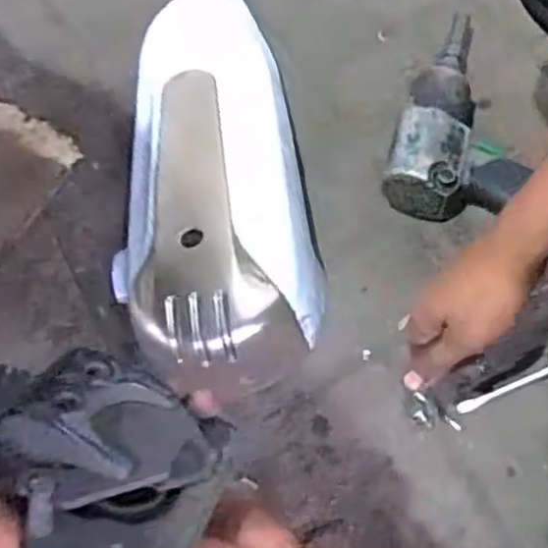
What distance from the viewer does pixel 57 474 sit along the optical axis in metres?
0.235

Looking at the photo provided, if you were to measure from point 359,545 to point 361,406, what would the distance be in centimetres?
11.7

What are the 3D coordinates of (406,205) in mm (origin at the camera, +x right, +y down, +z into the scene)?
(130, -66, 662)

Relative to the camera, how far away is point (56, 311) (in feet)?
2.285

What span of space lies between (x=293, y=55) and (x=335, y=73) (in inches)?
2.06

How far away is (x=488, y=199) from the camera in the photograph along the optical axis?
0.645 meters

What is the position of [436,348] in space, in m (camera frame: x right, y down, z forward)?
(0.116, 0.053, 0.482)

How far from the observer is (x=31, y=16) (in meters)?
0.836

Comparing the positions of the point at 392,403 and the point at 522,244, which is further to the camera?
the point at 392,403

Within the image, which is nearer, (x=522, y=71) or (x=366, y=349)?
(x=366, y=349)

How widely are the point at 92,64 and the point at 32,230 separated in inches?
8.59

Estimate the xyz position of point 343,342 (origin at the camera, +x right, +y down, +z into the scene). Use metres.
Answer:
(0.065, 0.062, 0.632)

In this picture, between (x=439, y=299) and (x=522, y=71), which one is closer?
(x=439, y=299)

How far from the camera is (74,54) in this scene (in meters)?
0.825

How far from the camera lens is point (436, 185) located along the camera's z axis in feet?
2.036

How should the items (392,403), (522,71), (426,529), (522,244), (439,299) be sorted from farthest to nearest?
(522,71)
(392,403)
(426,529)
(439,299)
(522,244)

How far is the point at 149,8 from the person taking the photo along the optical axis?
83.8 centimetres

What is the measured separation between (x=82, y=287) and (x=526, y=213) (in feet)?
1.480

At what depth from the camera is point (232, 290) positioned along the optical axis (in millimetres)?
612

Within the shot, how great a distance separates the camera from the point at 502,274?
1.434ft

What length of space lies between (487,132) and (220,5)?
1.120ft

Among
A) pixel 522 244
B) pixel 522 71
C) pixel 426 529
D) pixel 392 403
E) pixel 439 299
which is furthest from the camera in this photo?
pixel 522 71
